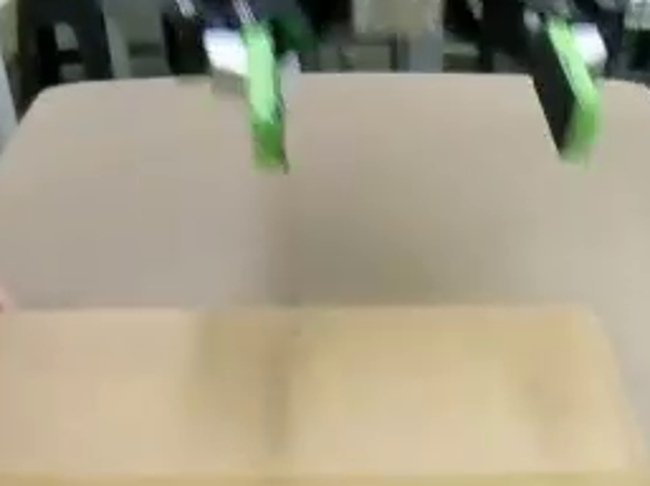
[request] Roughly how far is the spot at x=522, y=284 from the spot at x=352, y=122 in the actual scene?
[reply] ~25.9 cm.
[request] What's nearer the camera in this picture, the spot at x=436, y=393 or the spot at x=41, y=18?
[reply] The spot at x=436, y=393.
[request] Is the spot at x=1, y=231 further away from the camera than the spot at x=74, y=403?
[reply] Yes.
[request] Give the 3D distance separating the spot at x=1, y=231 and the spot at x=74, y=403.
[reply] ~35.6 cm.
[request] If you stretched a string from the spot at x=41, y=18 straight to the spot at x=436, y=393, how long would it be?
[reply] ~272.3 cm.
